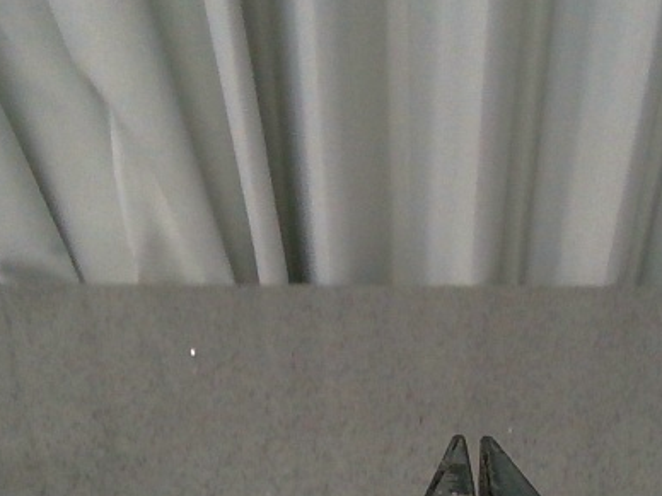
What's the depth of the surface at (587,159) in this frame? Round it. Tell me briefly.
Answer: 61 centimeters from the camera.
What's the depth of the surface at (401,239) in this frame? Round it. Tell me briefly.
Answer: 70 centimeters from the camera.
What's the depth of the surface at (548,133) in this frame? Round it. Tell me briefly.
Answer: 64 centimeters from the camera.
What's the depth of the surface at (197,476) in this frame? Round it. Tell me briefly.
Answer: 46 centimeters from the camera.
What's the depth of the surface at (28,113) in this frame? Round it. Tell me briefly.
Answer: 64 centimeters from the camera.
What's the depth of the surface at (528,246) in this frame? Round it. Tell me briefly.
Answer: 70 centimeters from the camera.
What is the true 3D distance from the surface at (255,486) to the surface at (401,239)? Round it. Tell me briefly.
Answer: About 33 centimeters, straight-line.
